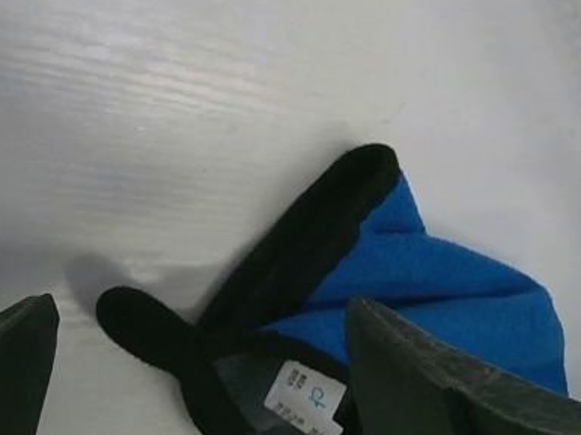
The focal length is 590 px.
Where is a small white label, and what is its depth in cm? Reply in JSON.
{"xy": [303, 396], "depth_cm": 18.7}
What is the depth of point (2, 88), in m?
0.149
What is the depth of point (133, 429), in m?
0.196
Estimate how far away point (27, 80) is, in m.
0.152
